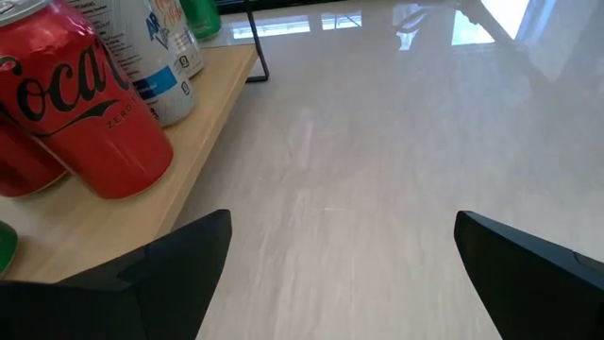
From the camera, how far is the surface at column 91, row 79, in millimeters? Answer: Its depth is about 166 millimeters.
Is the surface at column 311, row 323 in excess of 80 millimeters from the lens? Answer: yes
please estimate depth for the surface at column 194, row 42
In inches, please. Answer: 12.5 inches or so.
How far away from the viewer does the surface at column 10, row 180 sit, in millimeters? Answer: Looks like 222 millimeters.
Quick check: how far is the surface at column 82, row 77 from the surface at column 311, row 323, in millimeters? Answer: Best guess: 195 millimeters.
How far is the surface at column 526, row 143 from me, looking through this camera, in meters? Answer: 0.259 meters.
